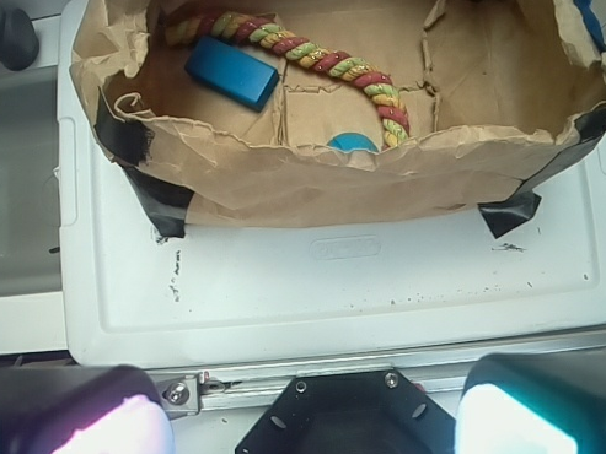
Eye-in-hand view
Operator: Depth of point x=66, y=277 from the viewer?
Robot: Around 11.1 inches.
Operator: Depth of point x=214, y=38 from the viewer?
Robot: Around 11.6 inches.
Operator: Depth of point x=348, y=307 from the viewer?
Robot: Around 10.8 inches.
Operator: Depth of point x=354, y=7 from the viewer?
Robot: Around 11.8 inches.
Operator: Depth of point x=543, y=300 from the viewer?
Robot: Around 10.7 inches.
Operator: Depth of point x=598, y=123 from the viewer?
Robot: Around 6.4 inches.
